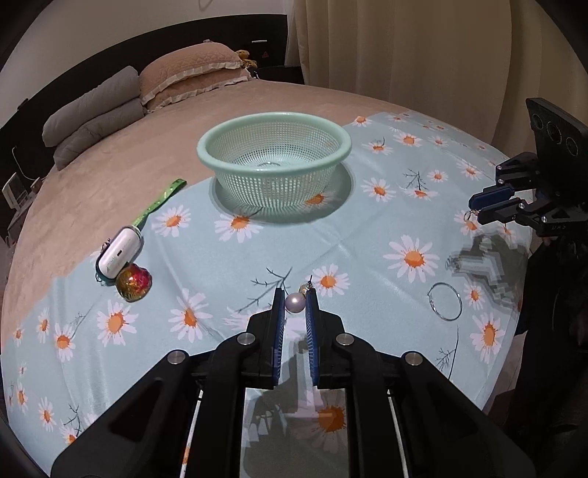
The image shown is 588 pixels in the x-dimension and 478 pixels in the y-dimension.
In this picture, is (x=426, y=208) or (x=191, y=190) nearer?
(x=426, y=208)

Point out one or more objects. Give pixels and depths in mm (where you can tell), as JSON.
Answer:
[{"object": "silver hoop", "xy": [445, 302]}, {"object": "shiny red-gold ball", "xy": [133, 282], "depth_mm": 202}, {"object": "green mesh basket", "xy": [274, 145]}, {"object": "white earbud case", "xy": [119, 252], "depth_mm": 224}, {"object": "pearl earring", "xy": [295, 303], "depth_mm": 126}, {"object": "green strap", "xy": [160, 202], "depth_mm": 299}]

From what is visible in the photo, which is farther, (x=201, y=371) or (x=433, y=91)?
(x=433, y=91)

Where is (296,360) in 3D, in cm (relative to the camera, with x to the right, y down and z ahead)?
(0.2, 9.8, 16.5)

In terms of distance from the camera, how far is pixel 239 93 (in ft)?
2.818

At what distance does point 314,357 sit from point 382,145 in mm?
438

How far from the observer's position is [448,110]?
848mm

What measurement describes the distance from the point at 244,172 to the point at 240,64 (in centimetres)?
134.3

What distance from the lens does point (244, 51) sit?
4.247ft

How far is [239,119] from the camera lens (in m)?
0.332

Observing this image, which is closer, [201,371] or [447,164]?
[201,371]

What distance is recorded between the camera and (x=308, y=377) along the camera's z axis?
155 mm

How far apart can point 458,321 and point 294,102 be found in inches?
29.16

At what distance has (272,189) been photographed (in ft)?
0.811

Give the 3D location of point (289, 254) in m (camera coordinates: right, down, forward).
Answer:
(-0.004, 0.017, 0.240)

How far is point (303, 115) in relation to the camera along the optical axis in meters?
0.342

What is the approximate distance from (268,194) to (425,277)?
19.9 centimetres

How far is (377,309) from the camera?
0.636ft
